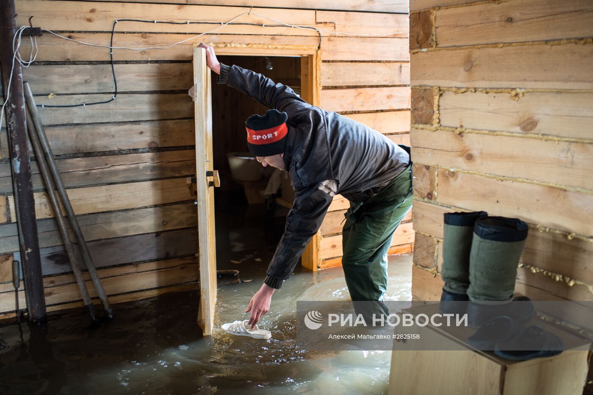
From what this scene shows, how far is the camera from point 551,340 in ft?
5.74

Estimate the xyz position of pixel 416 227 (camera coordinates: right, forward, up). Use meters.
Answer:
(0.56, 2.45, -0.14)

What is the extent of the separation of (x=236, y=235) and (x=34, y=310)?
2362 mm

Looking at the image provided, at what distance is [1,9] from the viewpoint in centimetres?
325

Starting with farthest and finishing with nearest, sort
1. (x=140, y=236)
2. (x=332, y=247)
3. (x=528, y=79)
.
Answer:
(x=332, y=247) → (x=140, y=236) → (x=528, y=79)

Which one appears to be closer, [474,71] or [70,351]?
[474,71]

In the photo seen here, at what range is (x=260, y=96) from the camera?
3.34 metres

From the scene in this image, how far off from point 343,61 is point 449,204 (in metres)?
2.39

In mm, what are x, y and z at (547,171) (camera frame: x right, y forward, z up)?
(890, 1860, 92)

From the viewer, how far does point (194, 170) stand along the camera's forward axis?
401 cm

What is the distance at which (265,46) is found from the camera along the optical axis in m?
4.00

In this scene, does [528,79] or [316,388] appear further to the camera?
[316,388]

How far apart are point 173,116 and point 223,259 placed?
1.56 m

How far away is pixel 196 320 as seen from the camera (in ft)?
11.9

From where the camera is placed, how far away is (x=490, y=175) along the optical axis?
2064 mm

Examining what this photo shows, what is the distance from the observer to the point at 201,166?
10.5ft

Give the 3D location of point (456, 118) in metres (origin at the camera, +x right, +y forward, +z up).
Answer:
(0.66, 2.18, 0.33)

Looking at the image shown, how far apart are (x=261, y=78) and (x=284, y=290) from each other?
5.65 feet

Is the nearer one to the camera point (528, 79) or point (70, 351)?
point (528, 79)

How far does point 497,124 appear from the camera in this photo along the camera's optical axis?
201cm

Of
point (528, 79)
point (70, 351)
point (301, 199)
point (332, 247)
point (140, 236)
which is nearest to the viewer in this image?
point (528, 79)

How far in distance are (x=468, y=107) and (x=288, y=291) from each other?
2.44 m

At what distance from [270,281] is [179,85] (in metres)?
1.87
